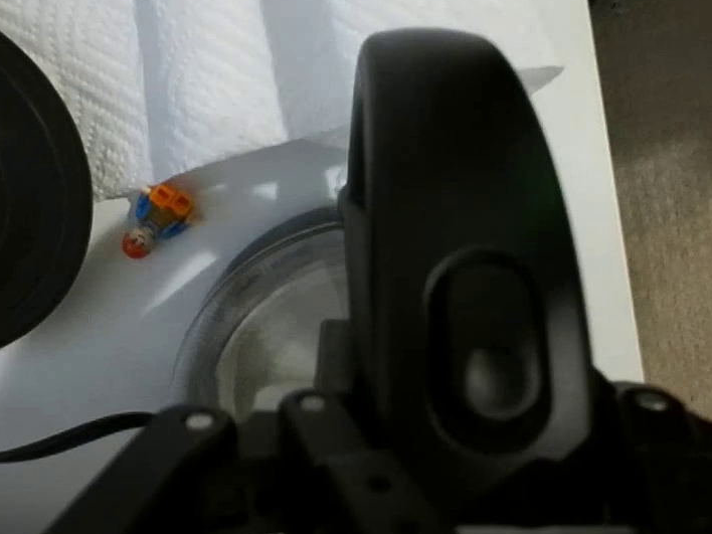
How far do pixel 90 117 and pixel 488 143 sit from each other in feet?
0.65

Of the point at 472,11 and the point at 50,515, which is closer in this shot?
the point at 472,11

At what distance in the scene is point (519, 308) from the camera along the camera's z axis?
137mm

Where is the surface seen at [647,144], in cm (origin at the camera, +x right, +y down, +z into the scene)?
(42.6, -18.0, 112.6)

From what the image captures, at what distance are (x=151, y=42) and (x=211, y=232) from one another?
7.7 centimetres

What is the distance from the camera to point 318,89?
26.9 cm

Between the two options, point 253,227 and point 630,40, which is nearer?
point 253,227

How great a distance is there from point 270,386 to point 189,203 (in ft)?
0.27

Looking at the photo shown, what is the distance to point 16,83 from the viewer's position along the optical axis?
27.2 centimetres

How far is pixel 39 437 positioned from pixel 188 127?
0.521 feet

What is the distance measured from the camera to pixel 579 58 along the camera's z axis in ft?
0.99

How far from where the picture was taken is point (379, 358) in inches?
5.22

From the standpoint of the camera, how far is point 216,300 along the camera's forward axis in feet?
0.95

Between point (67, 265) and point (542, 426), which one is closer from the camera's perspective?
point (542, 426)

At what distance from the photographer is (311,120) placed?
10.81 inches

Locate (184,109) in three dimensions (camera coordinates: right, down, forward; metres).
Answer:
(-0.064, -0.059, 0.272)

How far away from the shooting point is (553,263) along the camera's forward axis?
0.14m
